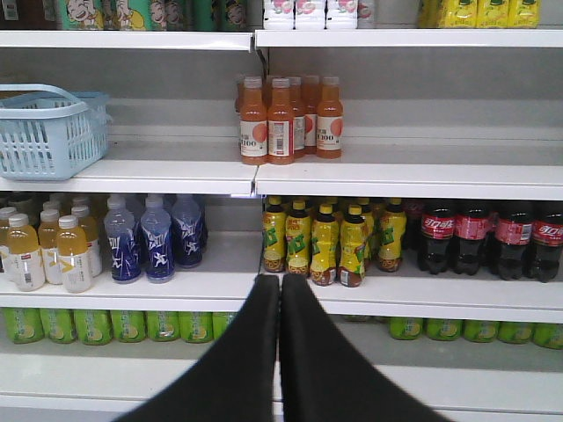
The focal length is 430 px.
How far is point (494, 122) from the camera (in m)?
1.20
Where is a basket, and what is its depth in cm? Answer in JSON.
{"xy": [54, 129], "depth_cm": 81.0}
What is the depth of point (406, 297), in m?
1.04
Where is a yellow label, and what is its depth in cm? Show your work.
Position in the image: (519, 21)
Edges: (508, 14), (538, 14)
Apparent size = 538 − 508 = 30 px
Physical size ≈ 6.0 cm
Depth = focal length × physical size / apparent size = 430 × 6.0 / 30 = 86.0 cm
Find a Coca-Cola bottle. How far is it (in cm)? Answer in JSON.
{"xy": [438, 214], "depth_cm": 109.6}
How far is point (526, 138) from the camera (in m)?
1.21
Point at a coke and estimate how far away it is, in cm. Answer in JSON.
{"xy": [513, 233], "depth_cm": 107.3}
